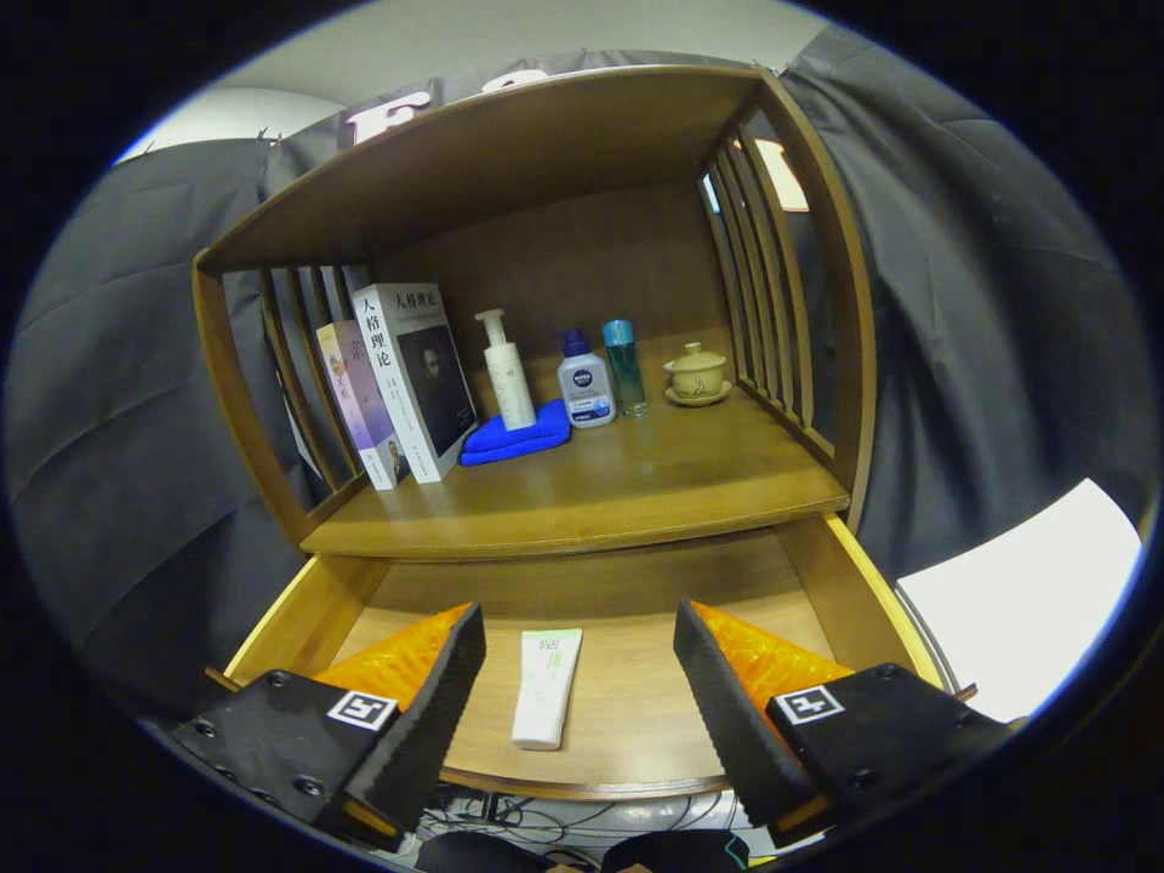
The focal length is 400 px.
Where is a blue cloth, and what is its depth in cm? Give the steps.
Position in the image: (496, 444)
Endpoints: (463, 448), (568, 420)
Apparent span = √((568 − 463)² + (448 − 420)²) = 109 px
Physical span ≈ 13.1 cm
Depth = focal length × physical span / apparent span = 400 × 13.1 / 109 = 48.1 cm
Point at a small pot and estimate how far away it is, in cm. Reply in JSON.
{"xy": [696, 371], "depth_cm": 45.5}
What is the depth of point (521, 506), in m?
0.346
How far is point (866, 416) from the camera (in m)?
0.212
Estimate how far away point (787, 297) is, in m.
0.295
